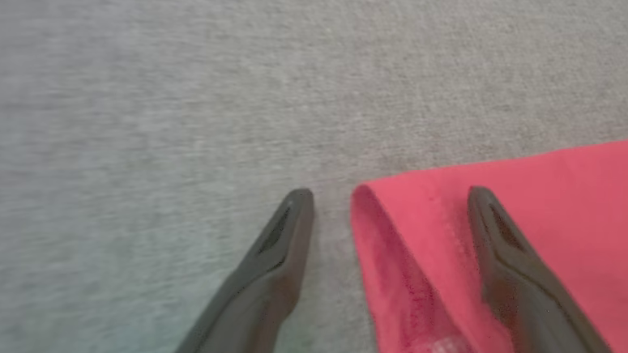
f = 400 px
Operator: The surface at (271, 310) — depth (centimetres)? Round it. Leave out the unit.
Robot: 8
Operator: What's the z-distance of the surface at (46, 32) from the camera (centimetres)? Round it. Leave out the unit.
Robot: 12
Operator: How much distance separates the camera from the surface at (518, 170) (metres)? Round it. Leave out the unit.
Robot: 0.12
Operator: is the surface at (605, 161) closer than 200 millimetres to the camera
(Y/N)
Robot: Y
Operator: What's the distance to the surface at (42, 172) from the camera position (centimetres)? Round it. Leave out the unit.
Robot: 11
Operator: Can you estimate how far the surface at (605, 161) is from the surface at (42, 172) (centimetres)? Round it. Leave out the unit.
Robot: 17
